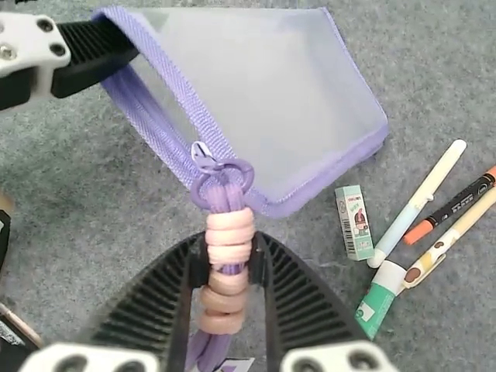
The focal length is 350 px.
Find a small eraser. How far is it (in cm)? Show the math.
Pixel: (353, 220)
Endpoints: (347, 186), (361, 260)
Apparent size = sqrt((361 - 347)**2 + (260 - 186)**2) = 75 px
True size ~ 6.0 cm
Depth = focal length * true size / apparent size = 350 * 6.0 / 75 = 28.0 cm
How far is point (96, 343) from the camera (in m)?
0.077
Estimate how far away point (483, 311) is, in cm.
29.5
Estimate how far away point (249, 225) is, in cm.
12.6
